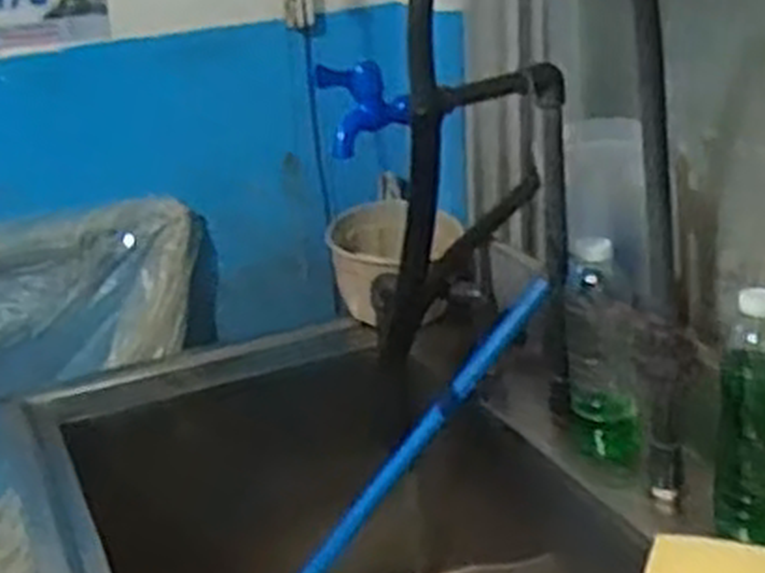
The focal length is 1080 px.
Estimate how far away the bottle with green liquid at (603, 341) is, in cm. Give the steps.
Edge pixels: (592, 237), (611, 468)
True span ≈ 21.8 cm
Span in pixels = √((611 − 592)² + (468 − 237)²) = 232 px
Depth = focal length × true span ÷ span in pixels = 1080 × 21.8 ÷ 232 = 101.5 cm
